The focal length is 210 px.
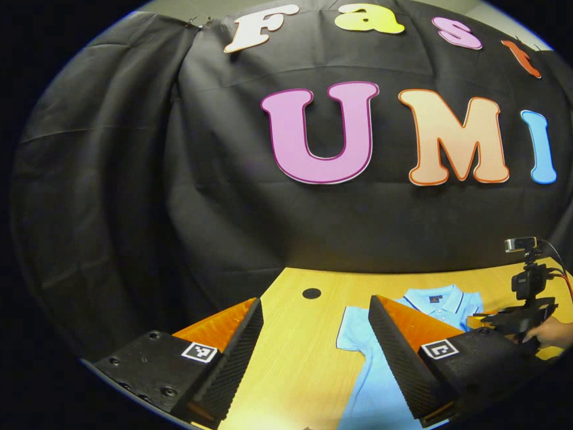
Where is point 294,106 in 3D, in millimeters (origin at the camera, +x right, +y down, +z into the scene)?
(13, -325, 485)

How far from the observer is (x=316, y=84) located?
0.45m

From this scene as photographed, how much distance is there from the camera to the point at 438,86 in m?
0.34

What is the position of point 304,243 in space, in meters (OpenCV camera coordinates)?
(0.052, 0.097, 0.619)

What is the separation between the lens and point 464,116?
34.0 cm

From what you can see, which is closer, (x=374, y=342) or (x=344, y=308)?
(x=374, y=342)

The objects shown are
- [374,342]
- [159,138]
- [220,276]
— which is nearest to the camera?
[374,342]

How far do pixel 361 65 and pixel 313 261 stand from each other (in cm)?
67.8

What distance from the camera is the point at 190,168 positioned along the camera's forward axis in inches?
25.05

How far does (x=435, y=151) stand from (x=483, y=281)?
46.9 cm

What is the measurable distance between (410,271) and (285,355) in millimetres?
460

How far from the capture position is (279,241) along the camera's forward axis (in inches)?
25.27

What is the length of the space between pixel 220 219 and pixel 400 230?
1.817ft

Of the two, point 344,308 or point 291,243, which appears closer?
point 344,308

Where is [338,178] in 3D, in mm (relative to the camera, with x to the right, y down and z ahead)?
(130, -107, 510)

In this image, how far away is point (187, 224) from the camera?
2.318 ft

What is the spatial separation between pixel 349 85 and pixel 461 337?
557 mm

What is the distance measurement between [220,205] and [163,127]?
39.9 centimetres

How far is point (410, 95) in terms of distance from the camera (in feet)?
1.24

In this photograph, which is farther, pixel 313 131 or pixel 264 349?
pixel 313 131

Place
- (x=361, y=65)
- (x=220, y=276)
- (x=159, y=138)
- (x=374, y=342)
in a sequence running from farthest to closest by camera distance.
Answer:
1. (x=220, y=276)
2. (x=159, y=138)
3. (x=361, y=65)
4. (x=374, y=342)

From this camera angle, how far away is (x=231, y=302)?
30.65 inches

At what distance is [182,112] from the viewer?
582mm
